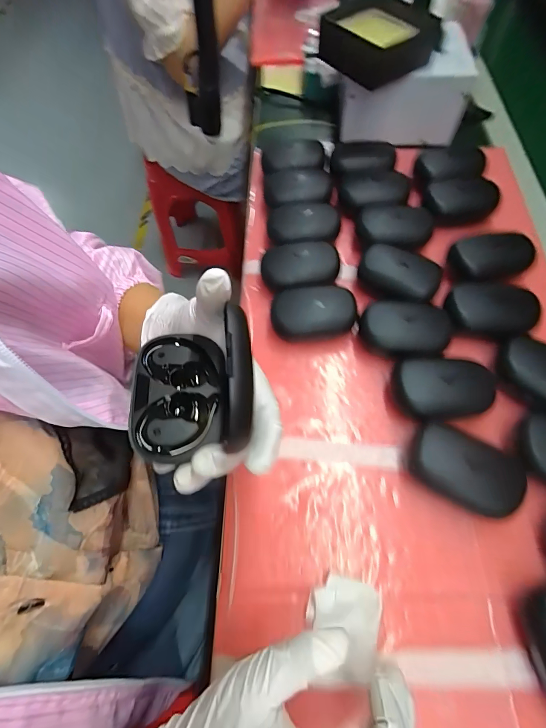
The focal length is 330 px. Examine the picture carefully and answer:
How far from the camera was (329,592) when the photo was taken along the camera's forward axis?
24.1cm

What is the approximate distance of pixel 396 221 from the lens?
0.36 metres

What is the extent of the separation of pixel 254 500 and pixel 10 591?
0.540ft

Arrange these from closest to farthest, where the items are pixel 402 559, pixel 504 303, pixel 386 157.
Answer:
pixel 402 559, pixel 504 303, pixel 386 157

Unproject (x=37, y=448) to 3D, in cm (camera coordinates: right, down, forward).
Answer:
(-12.0, 4.3, 16.6)

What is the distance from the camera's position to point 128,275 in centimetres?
30.3

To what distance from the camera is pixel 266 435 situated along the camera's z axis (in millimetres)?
190

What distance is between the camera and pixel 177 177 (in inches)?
38.05

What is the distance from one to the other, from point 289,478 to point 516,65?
1.57 meters

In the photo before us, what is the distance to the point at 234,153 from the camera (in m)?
0.84

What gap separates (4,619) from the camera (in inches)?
6.09

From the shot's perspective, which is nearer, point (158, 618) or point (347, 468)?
point (347, 468)

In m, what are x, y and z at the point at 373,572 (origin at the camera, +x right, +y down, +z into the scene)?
(0.077, 0.160, 0.250)

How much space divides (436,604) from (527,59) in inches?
61.73

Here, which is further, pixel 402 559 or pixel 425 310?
pixel 425 310

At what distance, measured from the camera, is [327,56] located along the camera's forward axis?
1.323 feet

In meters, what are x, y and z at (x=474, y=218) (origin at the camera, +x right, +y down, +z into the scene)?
(0.236, -0.171, 0.383)

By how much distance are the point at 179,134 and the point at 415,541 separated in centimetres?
95.8

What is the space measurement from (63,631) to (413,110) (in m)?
0.60

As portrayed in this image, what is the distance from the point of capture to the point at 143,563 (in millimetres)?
260

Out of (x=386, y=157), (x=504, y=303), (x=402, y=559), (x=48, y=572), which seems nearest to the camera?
(x=48, y=572)

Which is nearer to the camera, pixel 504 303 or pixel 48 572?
pixel 48 572

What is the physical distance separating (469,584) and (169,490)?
26.6 centimetres
